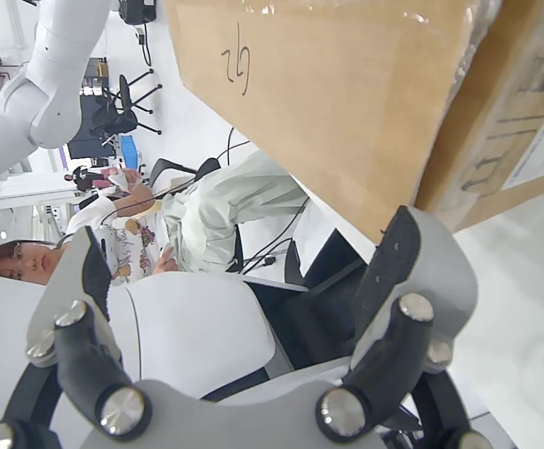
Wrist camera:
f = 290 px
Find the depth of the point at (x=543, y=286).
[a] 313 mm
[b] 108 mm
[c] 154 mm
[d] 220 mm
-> d
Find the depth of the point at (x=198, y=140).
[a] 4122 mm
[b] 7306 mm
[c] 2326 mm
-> c
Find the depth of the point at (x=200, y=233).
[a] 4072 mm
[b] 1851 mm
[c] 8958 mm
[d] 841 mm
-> d
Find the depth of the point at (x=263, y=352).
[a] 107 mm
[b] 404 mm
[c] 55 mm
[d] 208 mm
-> b
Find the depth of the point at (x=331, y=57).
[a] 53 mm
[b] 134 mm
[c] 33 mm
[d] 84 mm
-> b
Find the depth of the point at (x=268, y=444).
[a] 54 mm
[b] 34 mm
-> a
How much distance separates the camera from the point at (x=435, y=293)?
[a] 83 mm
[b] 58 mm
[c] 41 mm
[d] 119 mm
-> a
